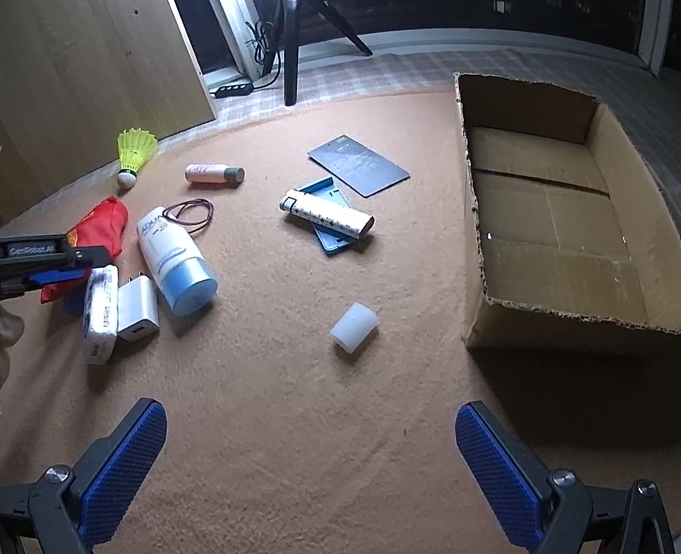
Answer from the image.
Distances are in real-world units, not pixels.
the spot at 200,278 to the spot at 418,357 dist ... 167 millimeters
sensor-to-spot at 353,72 distance ... 446 millimeters
line length the spot at 264,458 to the spot at 460,246 ... 203 millimeters
the spot at 460,246 distance to camera ... 251 millimeters
